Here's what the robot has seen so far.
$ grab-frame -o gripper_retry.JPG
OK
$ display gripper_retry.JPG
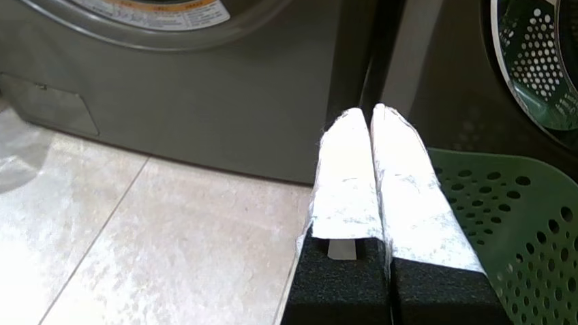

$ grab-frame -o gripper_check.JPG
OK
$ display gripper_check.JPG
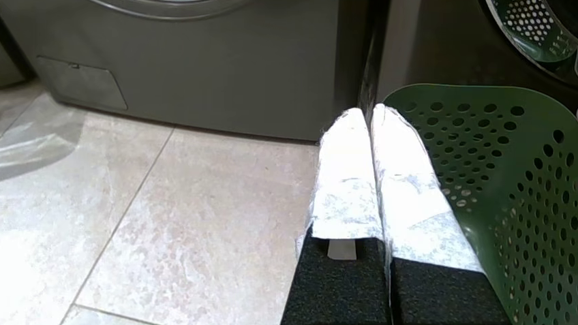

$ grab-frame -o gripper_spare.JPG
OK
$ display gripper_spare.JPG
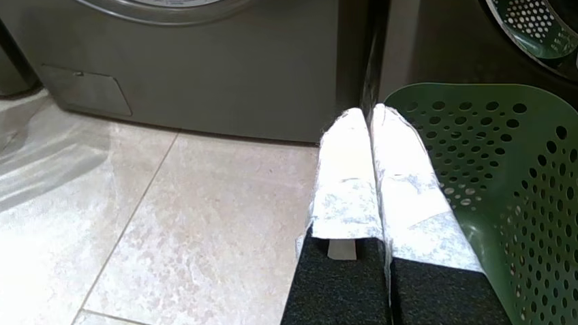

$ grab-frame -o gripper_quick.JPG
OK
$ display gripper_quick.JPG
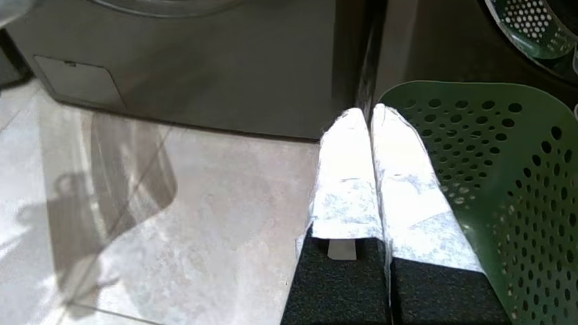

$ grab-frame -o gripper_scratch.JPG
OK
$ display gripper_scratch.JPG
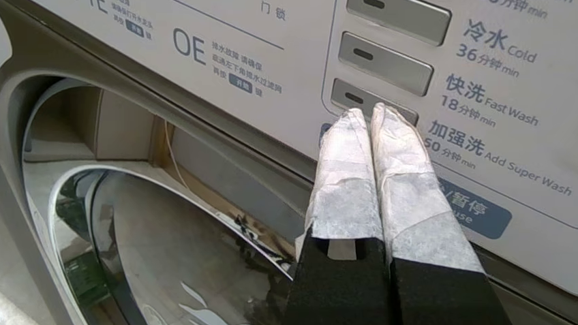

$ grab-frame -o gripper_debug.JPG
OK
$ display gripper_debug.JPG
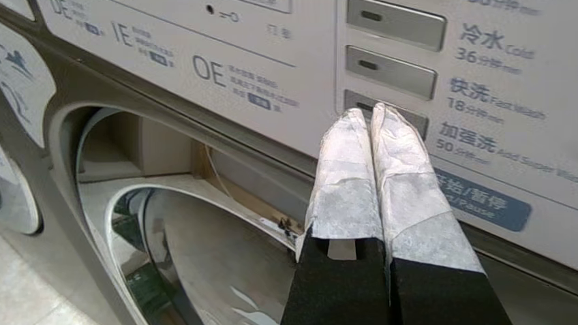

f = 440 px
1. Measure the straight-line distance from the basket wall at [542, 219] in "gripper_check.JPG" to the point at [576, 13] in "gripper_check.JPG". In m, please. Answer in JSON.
{"value_m": 0.288}
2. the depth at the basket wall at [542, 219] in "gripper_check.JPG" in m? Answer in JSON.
{"value_m": 0.611}
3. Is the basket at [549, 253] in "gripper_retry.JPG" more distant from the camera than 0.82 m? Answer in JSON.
{"value": false}
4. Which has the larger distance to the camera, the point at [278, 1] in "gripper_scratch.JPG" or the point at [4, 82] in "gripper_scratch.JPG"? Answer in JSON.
{"value": "point at [4, 82] in \"gripper_scratch.JPG\""}
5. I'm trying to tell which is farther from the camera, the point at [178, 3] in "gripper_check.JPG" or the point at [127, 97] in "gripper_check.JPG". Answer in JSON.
{"value": "point at [127, 97] in \"gripper_check.JPG\""}
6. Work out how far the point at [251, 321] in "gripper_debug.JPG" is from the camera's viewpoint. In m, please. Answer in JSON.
{"value_m": 0.438}
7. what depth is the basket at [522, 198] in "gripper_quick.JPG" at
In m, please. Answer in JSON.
{"value_m": 0.668}
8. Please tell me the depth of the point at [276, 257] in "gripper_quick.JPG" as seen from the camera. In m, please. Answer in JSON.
{"value_m": 0.794}
